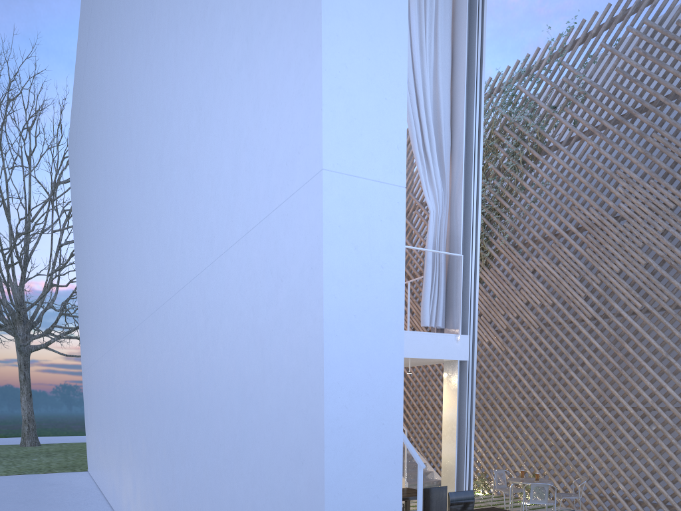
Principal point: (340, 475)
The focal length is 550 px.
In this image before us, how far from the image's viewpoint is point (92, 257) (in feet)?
17.2

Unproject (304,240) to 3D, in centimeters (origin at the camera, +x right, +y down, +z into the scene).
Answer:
(-7, -48, 113)

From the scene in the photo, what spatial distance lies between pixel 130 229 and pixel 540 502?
3267 mm

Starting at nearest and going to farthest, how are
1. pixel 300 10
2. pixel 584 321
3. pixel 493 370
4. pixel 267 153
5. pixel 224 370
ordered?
pixel 300 10
pixel 267 153
pixel 224 370
pixel 584 321
pixel 493 370

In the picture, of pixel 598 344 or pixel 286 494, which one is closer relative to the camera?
pixel 286 494

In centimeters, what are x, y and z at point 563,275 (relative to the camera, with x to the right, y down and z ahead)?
(199, -179, 488)

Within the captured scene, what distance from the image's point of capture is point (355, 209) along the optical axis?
1.08 m

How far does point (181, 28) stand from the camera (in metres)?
1.87

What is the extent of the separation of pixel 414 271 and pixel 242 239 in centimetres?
540

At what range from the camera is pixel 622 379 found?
19.0ft

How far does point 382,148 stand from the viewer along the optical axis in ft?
3.58

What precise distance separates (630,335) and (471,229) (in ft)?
5.92

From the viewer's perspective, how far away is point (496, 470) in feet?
15.9

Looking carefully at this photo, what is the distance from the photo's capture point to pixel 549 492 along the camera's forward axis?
5.23 metres

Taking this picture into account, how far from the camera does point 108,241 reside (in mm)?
4057

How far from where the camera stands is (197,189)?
1.82m

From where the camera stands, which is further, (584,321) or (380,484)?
(584,321)

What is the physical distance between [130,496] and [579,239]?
552 centimetres

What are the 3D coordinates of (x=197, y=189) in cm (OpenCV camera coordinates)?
(-48, -95, 182)

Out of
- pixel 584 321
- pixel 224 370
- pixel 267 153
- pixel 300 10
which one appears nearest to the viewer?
pixel 300 10

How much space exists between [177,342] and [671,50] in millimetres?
4434

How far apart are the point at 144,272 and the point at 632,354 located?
3744 mm

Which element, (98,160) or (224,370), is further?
(98,160)
